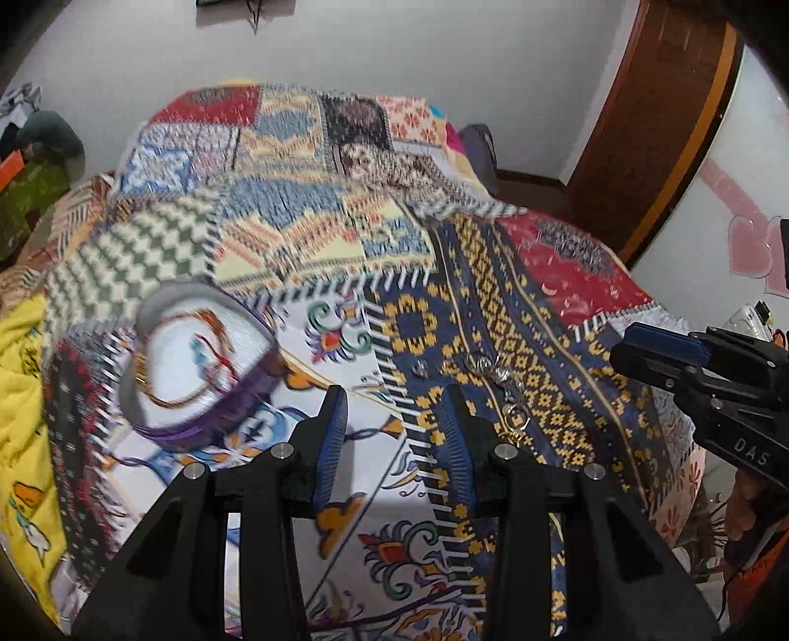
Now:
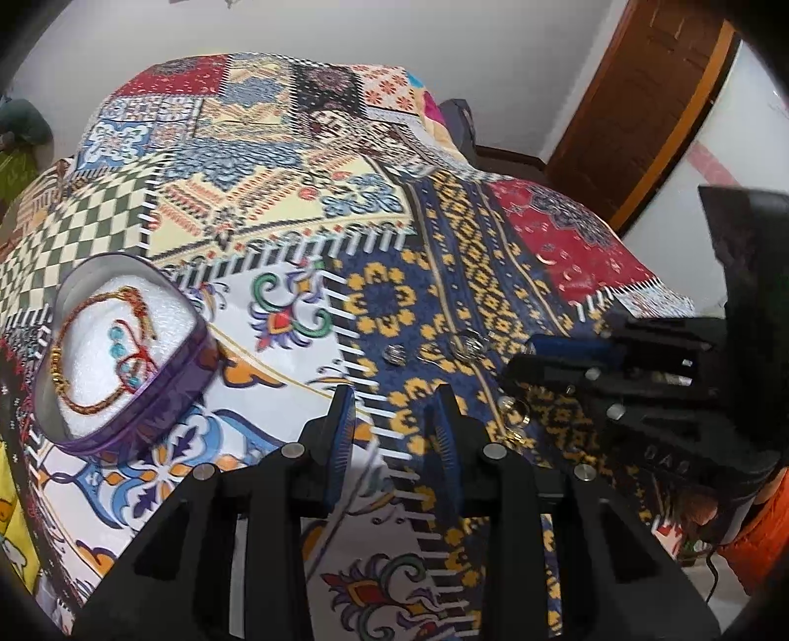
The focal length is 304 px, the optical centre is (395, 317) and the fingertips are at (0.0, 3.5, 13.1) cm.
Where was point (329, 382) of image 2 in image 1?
[369, 388]
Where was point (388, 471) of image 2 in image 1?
[413, 456]
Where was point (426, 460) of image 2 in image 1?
[442, 449]
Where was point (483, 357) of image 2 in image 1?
[491, 372]
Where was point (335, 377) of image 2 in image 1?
[374, 385]
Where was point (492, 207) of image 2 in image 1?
[504, 244]
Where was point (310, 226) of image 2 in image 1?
[354, 264]
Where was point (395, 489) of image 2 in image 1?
[418, 470]
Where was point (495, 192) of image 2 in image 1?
[508, 229]
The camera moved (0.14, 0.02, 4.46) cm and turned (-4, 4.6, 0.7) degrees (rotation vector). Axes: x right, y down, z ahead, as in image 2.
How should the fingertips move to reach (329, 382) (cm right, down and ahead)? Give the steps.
Same point in image 1: (369, 388)
Lens distortion: too large to triangulate
Depth ≈ 14.1 cm
Right of the camera ≈ -3.2 cm
Down from the camera ≈ 3.1 cm
Offset = (right, down, depth) - fingertips = (-3.2, 3.1, 14.1) - (0.0, 3.5, 13.1) = (-3.2, -0.4, 1.0) cm
Is that point where the fingertips would close? maybe
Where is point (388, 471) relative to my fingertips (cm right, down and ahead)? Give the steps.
Same point in image 1: (413, 456)
Lens distortion: small
Corrected for the turn = (413, 456) rotated by (4, -4.6, -0.7) degrees = (390, 431)
Shift in y = 431 - 471 = -40 px
Pixels from centre = 431 - 317 = 114 px
Depth = (focal length × move down - pixels from centre × move ahead) / shift = (304 × 0.02 - 114 × 4.46) / (-40) = (6.08 - 508.44) / (-40) = -502.36 / (-40) = 12.6 cm
Right of the camera ≈ -0.3 cm
Down from the camera ≈ 7.0 cm
Offset = (right, down, depth) - fingertips = (-0.3, 7.0, 12.6) - (0.0, 3.5, 13.1) = (-0.3, 3.5, -0.5) cm
Is that point where the fingertips would close? no
